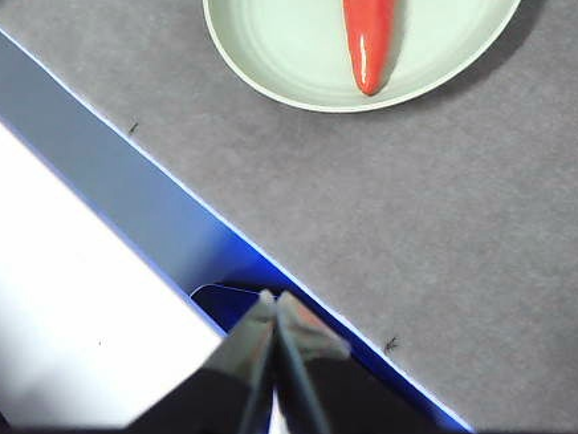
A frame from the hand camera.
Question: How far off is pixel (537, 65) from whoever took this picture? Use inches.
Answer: ~13 inches

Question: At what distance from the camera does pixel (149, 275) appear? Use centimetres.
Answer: ~37 centimetres

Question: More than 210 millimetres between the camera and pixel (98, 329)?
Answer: yep

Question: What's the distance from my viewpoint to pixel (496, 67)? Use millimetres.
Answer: ~345 millimetres

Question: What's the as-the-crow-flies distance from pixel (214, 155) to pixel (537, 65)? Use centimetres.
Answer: ~20 centimetres

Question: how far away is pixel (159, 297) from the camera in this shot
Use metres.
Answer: ~0.36 metres

